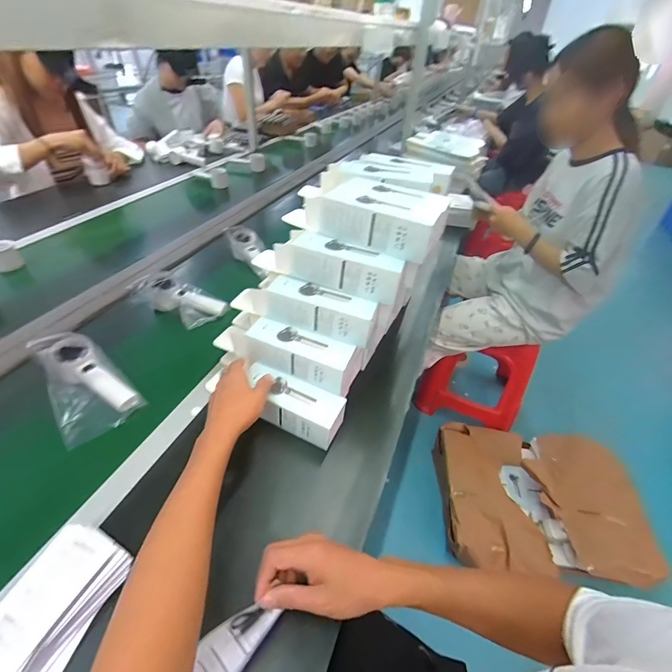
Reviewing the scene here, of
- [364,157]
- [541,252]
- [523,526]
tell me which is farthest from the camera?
[523,526]

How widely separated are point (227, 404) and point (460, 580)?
12.53 inches

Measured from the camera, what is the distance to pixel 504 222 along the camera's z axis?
999 millimetres

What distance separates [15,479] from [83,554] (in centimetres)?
28.8

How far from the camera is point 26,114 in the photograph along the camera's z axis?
4.056 ft

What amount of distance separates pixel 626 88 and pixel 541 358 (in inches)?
37.25

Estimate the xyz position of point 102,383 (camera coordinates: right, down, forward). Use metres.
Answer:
(-0.375, 0.075, 0.560)

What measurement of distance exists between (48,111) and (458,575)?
1.832m

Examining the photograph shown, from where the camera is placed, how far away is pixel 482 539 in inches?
41.82

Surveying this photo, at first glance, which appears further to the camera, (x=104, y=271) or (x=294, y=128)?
(x=294, y=128)

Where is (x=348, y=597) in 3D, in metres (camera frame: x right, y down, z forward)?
(0.011, 0.243, 0.325)

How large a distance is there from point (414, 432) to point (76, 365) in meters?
1.216

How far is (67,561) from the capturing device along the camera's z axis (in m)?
0.355

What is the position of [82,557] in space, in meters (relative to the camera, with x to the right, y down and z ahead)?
(-0.264, 0.229, 0.364)

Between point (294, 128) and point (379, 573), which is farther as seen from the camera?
point (294, 128)

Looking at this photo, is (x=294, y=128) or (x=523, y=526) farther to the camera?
(x=294, y=128)

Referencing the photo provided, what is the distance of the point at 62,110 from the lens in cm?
129.2

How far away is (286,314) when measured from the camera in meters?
0.539

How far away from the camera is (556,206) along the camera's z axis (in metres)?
1.020

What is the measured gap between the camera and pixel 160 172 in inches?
63.36

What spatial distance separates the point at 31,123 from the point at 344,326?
4.993 ft

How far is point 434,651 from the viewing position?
21.17 inches

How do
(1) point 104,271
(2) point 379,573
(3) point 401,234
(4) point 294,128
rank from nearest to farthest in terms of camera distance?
(2) point 379,573 < (3) point 401,234 < (1) point 104,271 < (4) point 294,128
